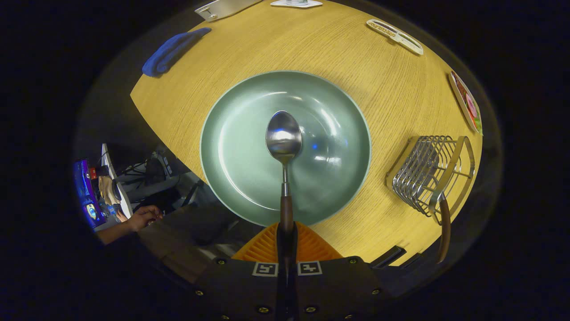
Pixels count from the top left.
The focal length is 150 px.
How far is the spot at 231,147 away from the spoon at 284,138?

76 mm

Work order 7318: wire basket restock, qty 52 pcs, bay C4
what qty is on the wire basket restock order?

The order lists 52 pcs.

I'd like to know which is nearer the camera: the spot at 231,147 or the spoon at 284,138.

the spoon

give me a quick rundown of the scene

A gripper's view over a light wood-look table, with a metal-bowled spoon held above a pale green round dish. A wire rack with a handle sits to the right, a blue cloth-like item is at the upper left, and a few other items lie along the far edge. A person's hand and some dark equipment show at the lower left.

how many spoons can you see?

One.

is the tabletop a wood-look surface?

Yes, it looks like wood.

